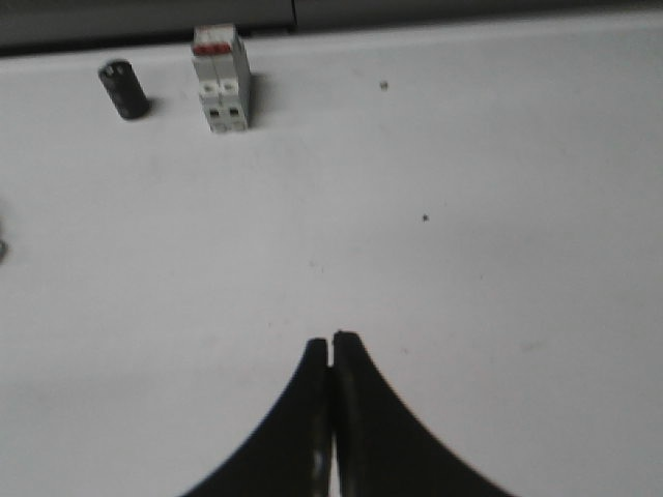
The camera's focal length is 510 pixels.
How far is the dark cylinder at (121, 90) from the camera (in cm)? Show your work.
Physical size: about 2.8 cm
Opposite edges: (110, 96), (138, 82)
Size in pixels = sqrt((138 - 110)^2 + (96 - 82)^2) = 31 px
Depth = focal length * physical size / size in pixels = 510 * 2.8 / 31 = 46.1 cm
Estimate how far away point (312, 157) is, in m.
0.45
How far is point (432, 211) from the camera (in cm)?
40.7
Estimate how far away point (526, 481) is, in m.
0.29
